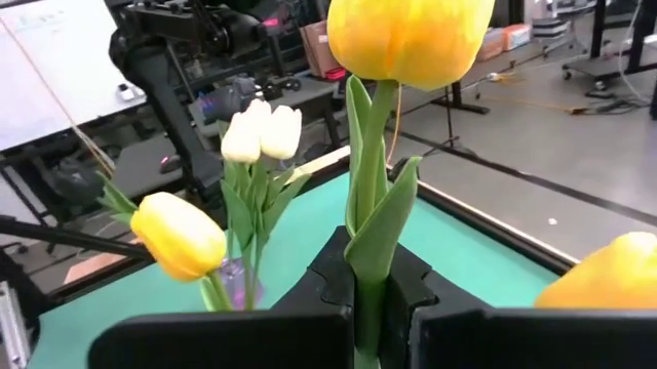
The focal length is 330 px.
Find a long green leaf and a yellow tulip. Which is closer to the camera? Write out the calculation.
Long green leaf: at (238, 209), depth ≈ 30.0 cm
Yellow tulip: at (407, 41), depth ≈ 7.8 cm
Compare the depths: 7.8 < 30.0
Answer: yellow tulip
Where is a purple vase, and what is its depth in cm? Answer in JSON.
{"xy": [231, 272], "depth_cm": 49.5}
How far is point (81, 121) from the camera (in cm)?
321.4
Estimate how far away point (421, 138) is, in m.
2.998
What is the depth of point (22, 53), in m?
2.882
